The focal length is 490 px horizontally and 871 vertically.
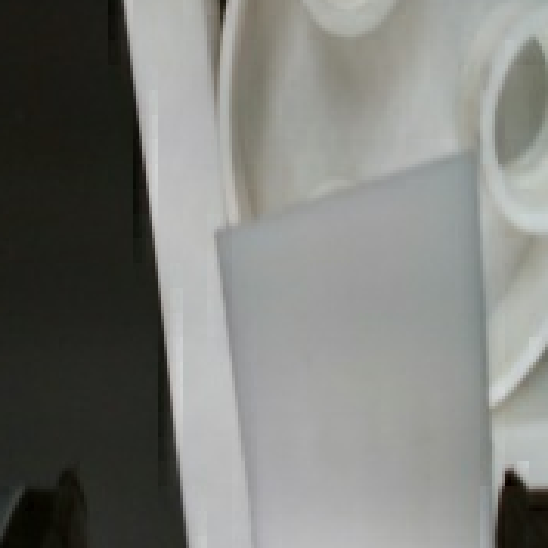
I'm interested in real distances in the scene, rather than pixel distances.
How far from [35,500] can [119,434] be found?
4.10 inches

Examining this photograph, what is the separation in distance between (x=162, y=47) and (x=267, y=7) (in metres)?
0.04

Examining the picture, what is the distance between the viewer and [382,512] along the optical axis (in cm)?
7.4

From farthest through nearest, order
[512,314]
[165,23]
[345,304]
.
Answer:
[512,314] > [165,23] > [345,304]

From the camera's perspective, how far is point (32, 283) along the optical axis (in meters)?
0.17

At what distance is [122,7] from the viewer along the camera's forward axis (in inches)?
5.91

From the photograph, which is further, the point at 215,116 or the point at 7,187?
the point at 7,187

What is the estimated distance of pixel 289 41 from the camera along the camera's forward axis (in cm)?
14.8

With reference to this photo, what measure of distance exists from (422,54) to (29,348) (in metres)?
0.14

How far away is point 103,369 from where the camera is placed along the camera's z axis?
0.17 metres

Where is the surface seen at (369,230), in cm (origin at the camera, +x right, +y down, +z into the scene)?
(1.3, -0.3, 6.8)

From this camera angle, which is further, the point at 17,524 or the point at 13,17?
the point at 13,17

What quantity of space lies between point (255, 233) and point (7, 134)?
0.407 ft

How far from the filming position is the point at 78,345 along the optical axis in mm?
171

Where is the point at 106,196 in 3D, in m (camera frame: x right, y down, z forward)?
(-0.055, -0.014, 0.161)

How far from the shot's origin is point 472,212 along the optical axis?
2.63 inches

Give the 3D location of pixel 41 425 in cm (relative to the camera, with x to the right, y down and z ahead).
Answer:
(-8.4, 3.1, 17.7)

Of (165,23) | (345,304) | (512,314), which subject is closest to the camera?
(345,304)

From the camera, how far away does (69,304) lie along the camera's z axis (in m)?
0.17

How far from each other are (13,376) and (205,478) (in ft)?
0.26

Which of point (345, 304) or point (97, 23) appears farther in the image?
point (97, 23)

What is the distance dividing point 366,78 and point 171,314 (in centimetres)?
7.1

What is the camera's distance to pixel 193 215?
0.13 metres
